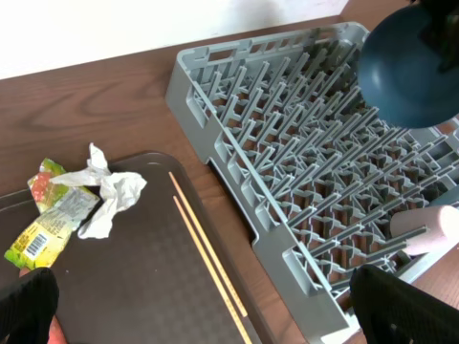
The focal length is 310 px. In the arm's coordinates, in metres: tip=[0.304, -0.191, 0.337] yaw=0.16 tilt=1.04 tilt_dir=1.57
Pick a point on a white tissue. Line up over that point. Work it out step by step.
White tissue: at (122, 184)
Spot straight below the gripper: (129, 343)
Offset right in the picture ≈ -0.035 m
Offset up in the picture ≈ 0.177 m
Picture right, in the arm's axes = (cos(yaw), sin(yaw)) = (cos(0.16), sin(0.16)) = (0.987, 0.159)
Picture up, in the arm's axes = (-sin(yaw), cos(yaw)) = (-0.159, 0.987)
Move = offset right * picture right + offset up * picture up = -0.035 * (0.987, 0.159) + 0.177 * (-0.159, 0.987) = (-0.063, 0.169) m
Target = tip + move = (0.304, -0.191) + (-0.063, 0.169) = (0.241, -0.022) m
Length of the move = sqrt((-0.063)^2 + 0.169^2) = 0.180 m
Lined up before the move (within 0.02 m)? 0.180 >= 0.02, so no
